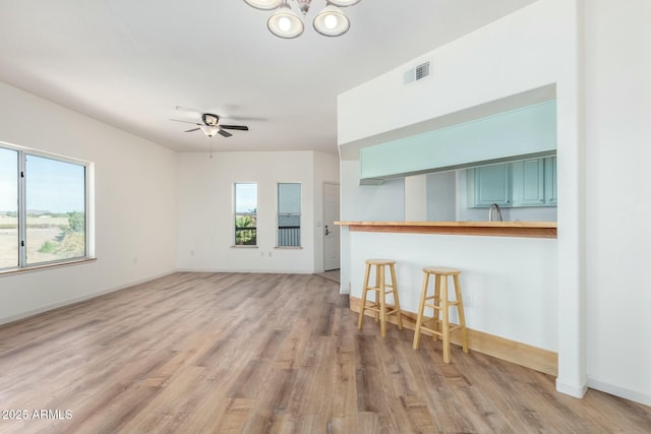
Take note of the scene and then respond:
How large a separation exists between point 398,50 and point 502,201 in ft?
7.18

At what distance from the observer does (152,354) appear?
2.61m

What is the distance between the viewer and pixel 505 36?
7.54ft

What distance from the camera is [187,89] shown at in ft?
11.7

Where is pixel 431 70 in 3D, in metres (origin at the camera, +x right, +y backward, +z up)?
(1.01, -2.78, 1.39)

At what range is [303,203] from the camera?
6.79 m

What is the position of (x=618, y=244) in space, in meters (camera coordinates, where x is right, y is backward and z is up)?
(1.92, -1.92, -0.18)

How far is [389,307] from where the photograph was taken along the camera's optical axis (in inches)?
137

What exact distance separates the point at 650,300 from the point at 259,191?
625 cm

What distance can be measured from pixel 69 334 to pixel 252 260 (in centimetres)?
388

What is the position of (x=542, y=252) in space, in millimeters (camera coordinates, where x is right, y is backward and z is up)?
(1675, -2256, -275)

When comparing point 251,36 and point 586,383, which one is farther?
point 251,36

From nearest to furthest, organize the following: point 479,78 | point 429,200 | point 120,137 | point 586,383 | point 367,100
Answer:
1. point 586,383
2. point 479,78
3. point 367,100
4. point 429,200
5. point 120,137

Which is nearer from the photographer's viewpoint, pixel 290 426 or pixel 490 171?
pixel 290 426

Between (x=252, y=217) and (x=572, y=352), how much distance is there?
609cm

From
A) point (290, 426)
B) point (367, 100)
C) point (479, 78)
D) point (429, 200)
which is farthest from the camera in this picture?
point (429, 200)

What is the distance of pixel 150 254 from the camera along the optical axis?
5.97 meters

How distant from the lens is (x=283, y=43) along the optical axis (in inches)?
104

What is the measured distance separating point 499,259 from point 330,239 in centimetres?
479

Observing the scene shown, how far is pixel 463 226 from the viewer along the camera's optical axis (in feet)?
8.55

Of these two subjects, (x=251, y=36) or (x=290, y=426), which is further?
(x=251, y=36)

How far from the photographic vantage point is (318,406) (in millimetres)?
1866

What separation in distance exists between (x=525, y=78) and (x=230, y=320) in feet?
12.1
